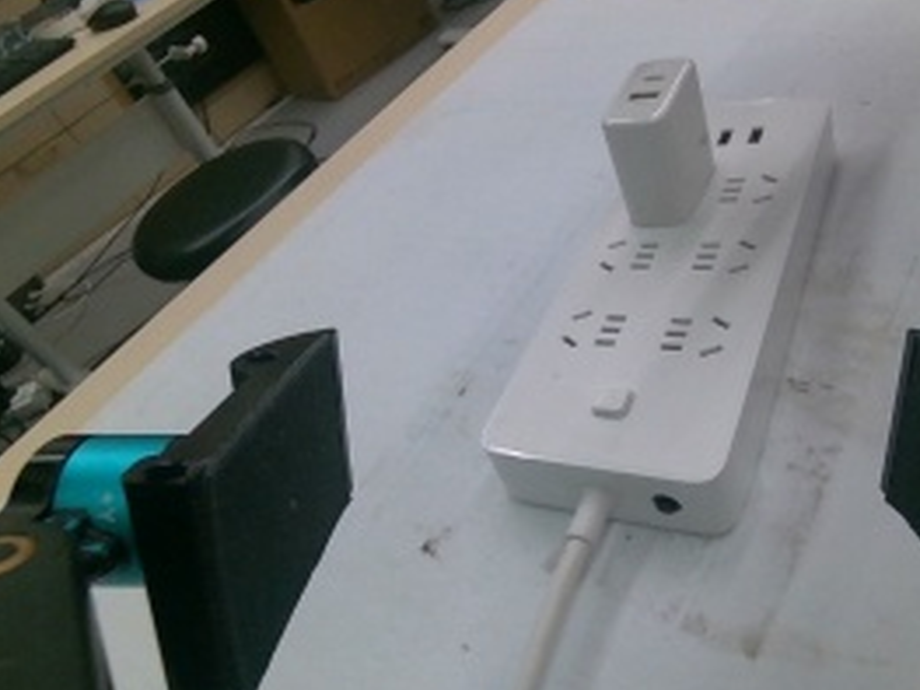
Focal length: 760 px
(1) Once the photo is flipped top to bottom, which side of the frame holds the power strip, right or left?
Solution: Right
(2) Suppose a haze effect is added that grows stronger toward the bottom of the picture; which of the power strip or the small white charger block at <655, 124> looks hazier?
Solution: The power strip
